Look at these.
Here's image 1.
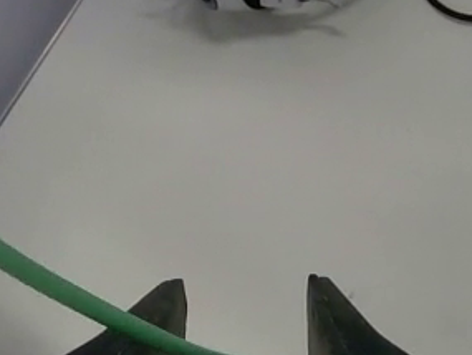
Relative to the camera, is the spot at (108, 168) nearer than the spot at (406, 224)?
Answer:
nope
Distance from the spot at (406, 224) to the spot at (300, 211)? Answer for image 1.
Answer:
0.070 m
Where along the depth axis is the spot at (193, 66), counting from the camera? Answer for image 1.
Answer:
0.525 m
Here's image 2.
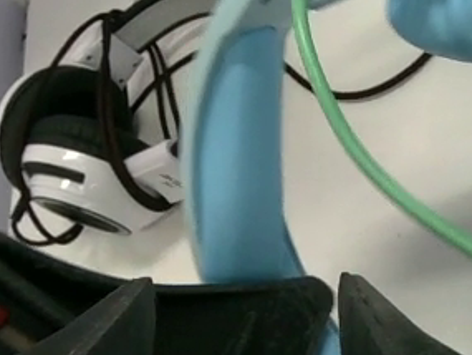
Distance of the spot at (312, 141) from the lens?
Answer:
0.374 m
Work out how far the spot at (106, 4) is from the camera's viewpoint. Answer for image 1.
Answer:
0.643 m
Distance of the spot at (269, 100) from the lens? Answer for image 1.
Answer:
0.461 m
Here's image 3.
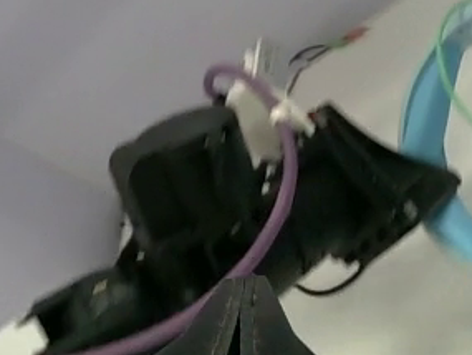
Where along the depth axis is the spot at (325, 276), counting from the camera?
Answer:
0.603 m
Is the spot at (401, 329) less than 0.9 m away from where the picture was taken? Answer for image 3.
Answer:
yep
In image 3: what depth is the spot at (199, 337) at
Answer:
0.106 m
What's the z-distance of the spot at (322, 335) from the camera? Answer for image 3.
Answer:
0.571 m
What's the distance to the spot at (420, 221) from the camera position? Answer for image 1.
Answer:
0.353 m
